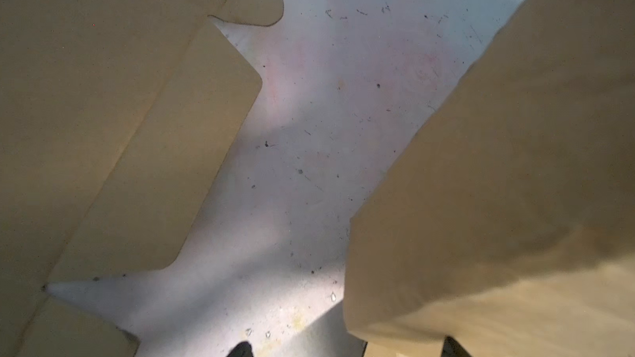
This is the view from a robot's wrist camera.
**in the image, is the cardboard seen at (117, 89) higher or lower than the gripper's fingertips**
In the image, the cardboard seen at (117, 89) appears higher than the gripper's fingertips.

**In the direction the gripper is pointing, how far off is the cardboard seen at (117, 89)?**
Approx. 9.1 cm.

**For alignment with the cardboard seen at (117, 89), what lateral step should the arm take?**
Best guess: 11.9 cm to the left.

